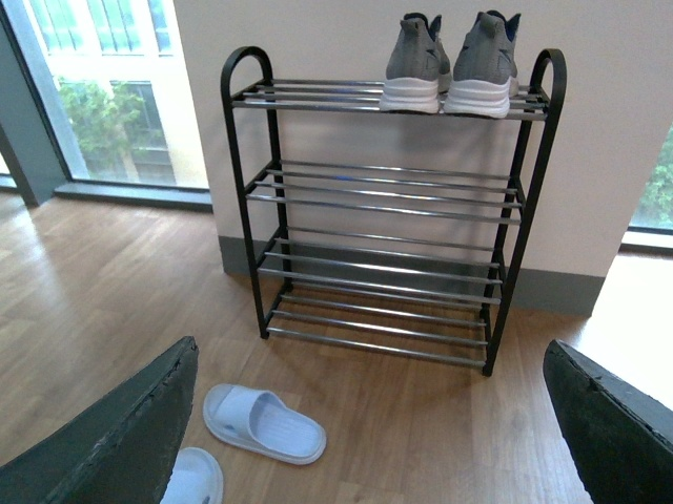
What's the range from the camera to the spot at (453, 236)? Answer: about 950 millimeters
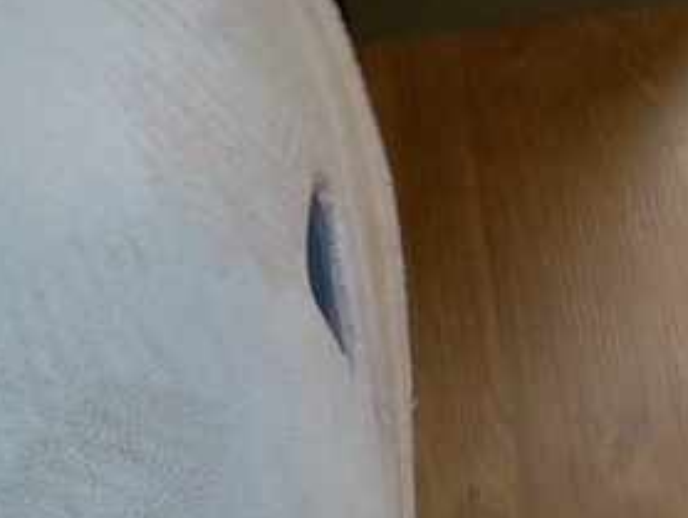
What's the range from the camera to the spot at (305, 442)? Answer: about 77 millimeters
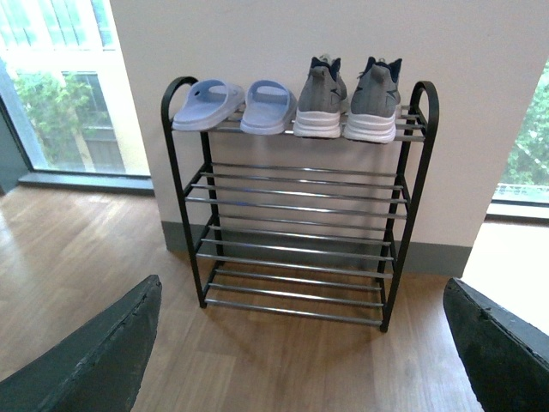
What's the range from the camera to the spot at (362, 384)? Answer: about 733 millimeters
